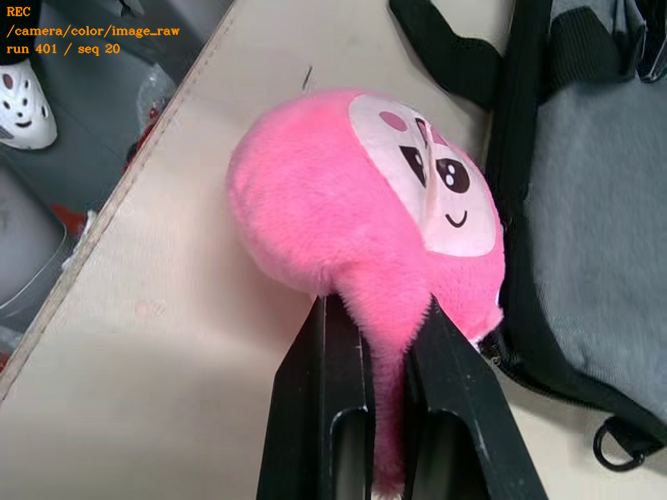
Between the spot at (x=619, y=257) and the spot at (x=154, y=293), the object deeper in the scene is the spot at (x=619, y=257).
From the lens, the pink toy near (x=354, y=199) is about 7.8 cm away.
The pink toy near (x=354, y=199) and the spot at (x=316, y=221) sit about 0.9 cm from each other.
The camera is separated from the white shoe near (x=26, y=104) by 59.1 cm.
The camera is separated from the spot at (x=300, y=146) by 8.6 cm.
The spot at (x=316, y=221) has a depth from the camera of 7.5 cm.
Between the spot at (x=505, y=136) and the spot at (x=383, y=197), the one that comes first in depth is the spot at (x=383, y=197).
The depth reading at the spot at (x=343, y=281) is 7.4 cm.
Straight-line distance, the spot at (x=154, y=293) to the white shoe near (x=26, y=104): 67.5 cm.
